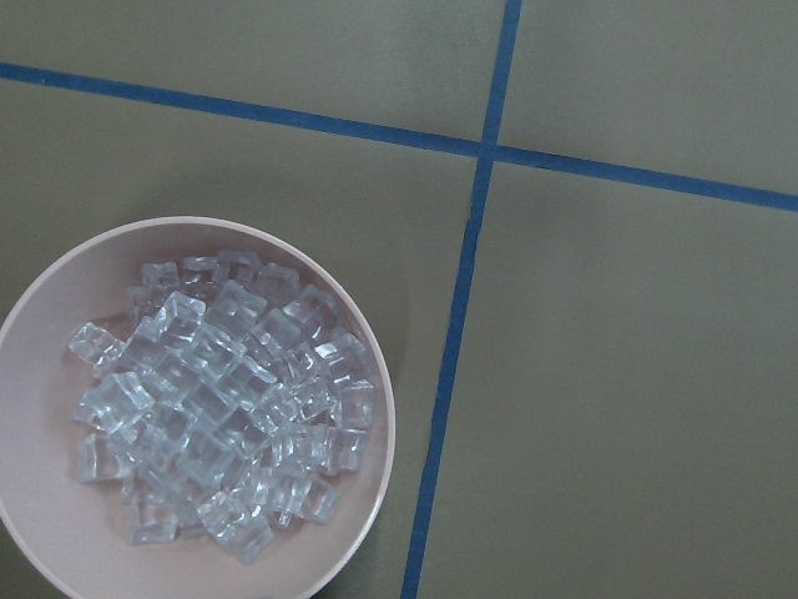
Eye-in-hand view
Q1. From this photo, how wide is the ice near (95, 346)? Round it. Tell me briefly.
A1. A grasp on the ice near (95, 346) requires a jaw opening of about 0.03m.

